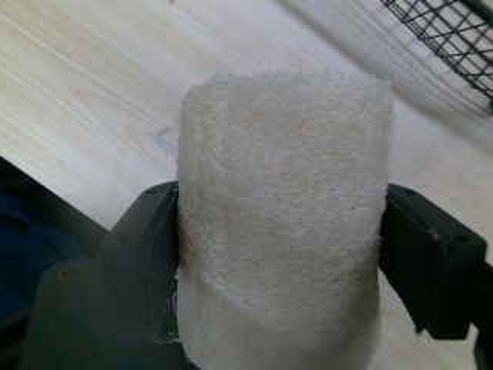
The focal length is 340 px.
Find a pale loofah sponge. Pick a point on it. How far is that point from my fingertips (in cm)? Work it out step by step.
Where the fingertips would meet: pixel (272, 204), depth ≈ 11.2 cm
Pale loofah sponge: pixel (282, 215), depth ≈ 7.4 cm
Ahead = object depth - fingertip depth = 7.4 - 11.2 = -3.8 cm
Right of the fingertips ≈ -0.1 cm
Down from the fingertips ≈ 0.0 cm
Straight-line distance = √(ahead² + right² + down²) = √((-3.8)² + (-0.1)² + 0.0²) = 3.8 cm
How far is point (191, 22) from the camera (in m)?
0.190
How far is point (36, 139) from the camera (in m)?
0.224
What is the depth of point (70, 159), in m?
0.224
